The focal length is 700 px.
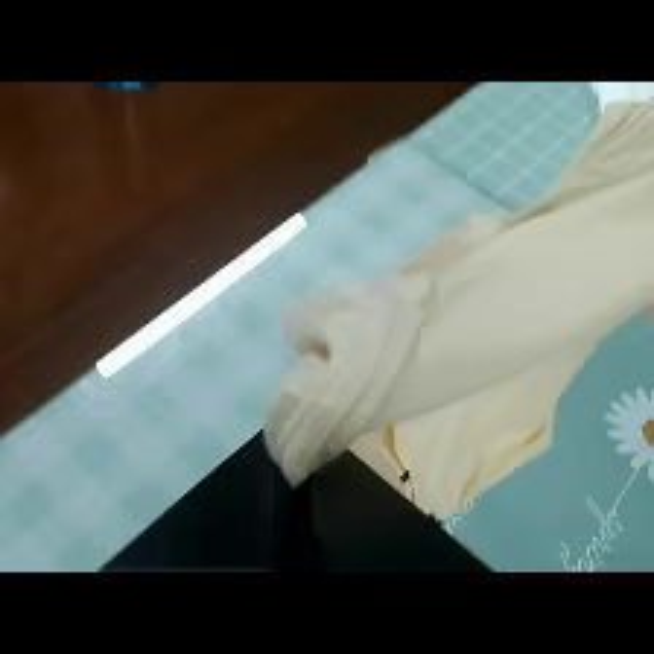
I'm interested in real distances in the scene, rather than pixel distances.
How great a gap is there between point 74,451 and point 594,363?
59.3cm

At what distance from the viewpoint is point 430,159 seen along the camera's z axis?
101.5 cm

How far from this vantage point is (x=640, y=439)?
0.78 metres

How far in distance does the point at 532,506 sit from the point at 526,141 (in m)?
0.60

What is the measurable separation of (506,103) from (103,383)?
2.561ft

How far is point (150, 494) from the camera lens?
683 mm

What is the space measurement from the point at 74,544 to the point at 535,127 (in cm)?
89.3

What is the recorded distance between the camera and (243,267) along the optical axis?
2.830 ft

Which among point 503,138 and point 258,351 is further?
point 503,138

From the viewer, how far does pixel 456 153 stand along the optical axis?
40.46 inches

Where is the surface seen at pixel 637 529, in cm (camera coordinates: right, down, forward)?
(33.8, 19.5, 71.2)

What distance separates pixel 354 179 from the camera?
3.190 ft

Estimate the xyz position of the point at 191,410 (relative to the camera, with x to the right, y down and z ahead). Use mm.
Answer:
(-120, 76, 740)

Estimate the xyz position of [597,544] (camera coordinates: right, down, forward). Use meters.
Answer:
(0.291, 0.206, 0.699)

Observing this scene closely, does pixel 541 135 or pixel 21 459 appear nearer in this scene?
pixel 21 459

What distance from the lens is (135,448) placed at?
710 mm

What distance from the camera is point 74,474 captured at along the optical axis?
0.69 metres

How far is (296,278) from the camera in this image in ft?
2.81

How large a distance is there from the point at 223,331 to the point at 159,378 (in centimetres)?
9.2

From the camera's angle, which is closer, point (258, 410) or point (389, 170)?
point (258, 410)

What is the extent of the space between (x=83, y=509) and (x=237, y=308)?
284 mm
